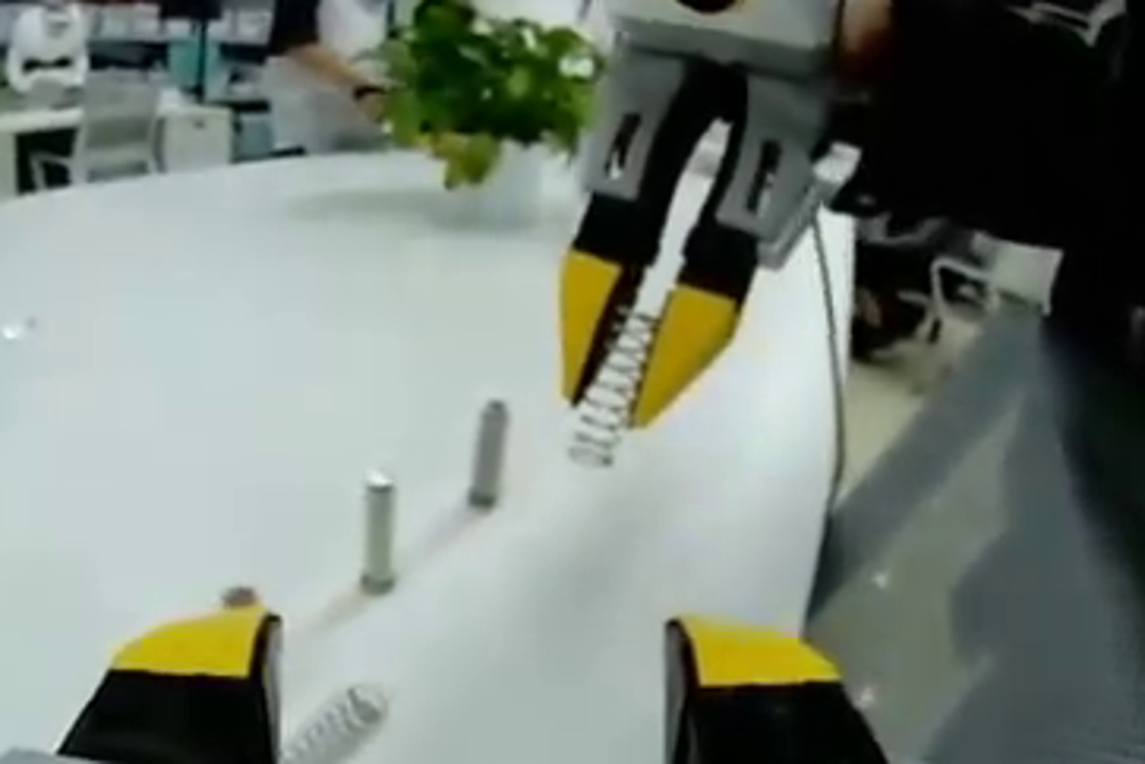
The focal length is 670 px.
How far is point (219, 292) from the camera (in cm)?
60.9
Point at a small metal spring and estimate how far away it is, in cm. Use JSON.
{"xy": [604, 411], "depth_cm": 20.9}
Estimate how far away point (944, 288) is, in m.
2.69
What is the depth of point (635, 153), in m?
0.22
